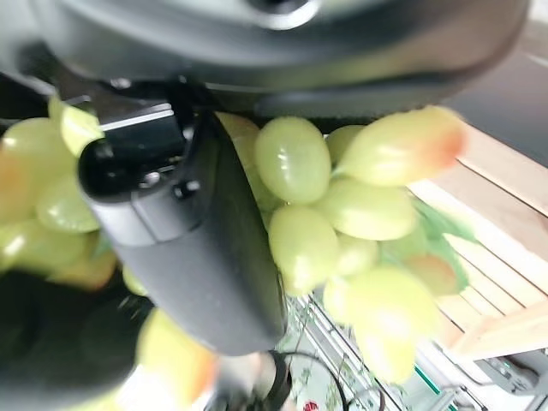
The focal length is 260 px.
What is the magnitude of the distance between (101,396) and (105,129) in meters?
0.08

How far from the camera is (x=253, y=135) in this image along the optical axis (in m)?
0.08

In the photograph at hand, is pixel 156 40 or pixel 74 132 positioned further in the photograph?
pixel 74 132

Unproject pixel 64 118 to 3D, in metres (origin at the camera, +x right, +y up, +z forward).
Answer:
(-0.060, 0.027, 0.075)

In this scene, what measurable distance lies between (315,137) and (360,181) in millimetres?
20

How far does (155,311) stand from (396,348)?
81mm

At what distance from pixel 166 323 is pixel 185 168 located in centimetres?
5.5

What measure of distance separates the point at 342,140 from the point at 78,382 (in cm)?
11.3

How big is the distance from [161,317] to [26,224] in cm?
5.3

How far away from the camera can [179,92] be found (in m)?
0.06

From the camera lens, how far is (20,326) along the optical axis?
0.08 meters

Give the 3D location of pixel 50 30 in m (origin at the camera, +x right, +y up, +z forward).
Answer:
(-0.044, 0.036, 0.050)

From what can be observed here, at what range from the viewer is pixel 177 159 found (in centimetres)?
6.1

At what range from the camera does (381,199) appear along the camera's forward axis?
77mm

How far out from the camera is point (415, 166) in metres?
0.07

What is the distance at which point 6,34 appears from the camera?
2.42 inches

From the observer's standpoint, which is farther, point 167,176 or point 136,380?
point 136,380

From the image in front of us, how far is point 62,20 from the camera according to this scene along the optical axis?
47 mm

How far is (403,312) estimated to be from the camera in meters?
0.09

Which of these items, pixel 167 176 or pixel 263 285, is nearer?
pixel 167 176

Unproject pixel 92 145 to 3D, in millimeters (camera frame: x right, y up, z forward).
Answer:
(-42, 16, 60)
